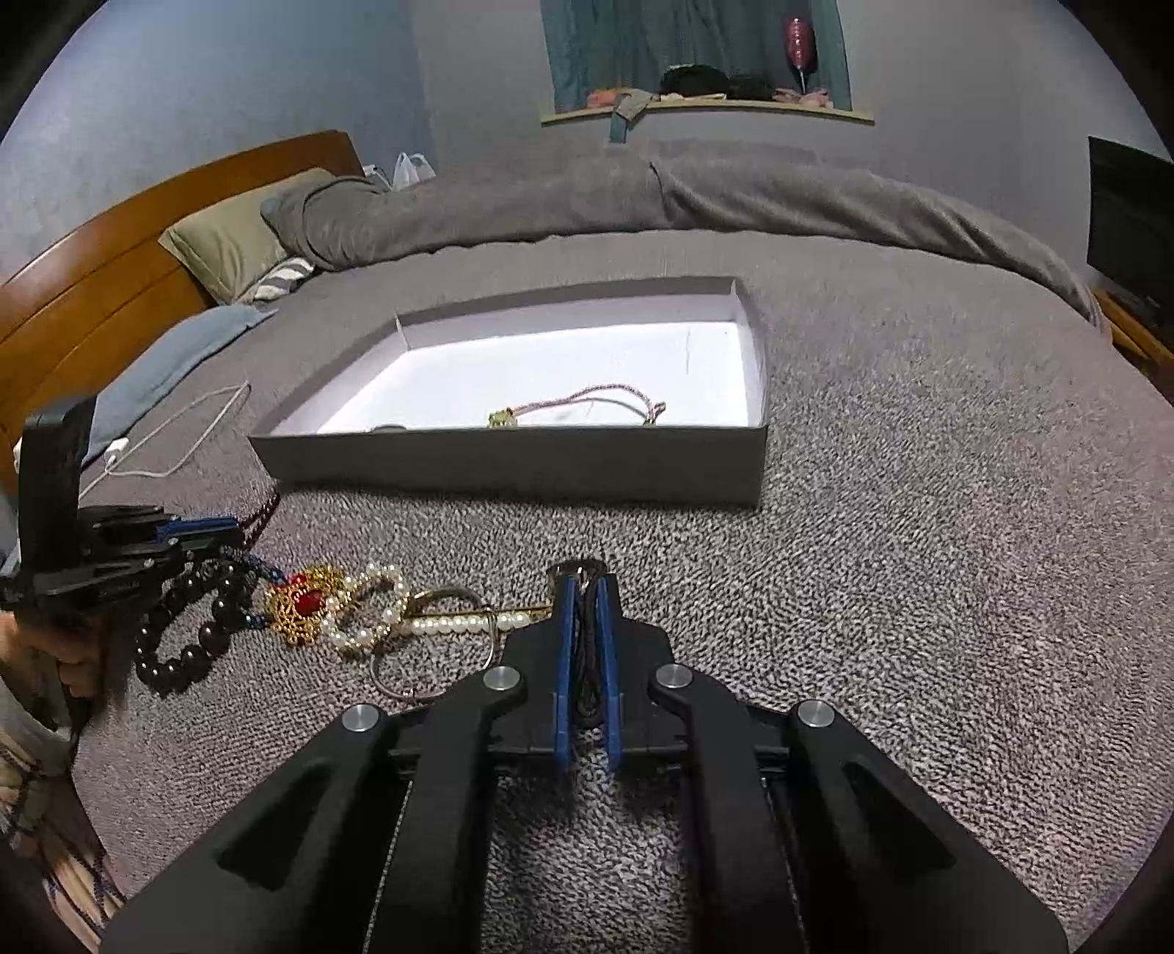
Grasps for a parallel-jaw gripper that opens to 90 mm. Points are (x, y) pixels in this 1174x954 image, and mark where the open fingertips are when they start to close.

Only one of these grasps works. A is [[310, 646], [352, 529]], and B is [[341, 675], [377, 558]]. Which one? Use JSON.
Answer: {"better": "B", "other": "slips"}

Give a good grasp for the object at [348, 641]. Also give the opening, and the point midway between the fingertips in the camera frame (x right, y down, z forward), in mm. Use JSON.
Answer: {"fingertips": [[313, 660], [425, 561]], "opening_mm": 61, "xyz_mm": [-81, 50, 154]}

